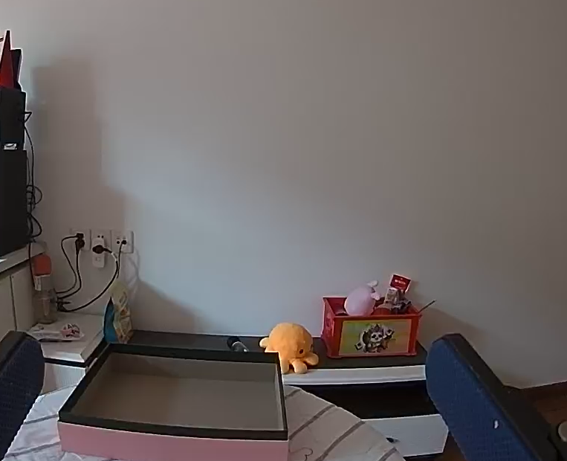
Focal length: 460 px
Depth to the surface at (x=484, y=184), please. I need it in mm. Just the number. 1781
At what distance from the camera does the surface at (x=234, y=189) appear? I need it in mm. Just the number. 1693
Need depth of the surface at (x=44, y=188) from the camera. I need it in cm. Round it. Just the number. 162
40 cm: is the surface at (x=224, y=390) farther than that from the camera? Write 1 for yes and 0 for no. 1
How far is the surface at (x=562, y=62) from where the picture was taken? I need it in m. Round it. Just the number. 1.75
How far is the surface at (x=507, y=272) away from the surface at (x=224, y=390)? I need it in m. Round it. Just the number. 1.57
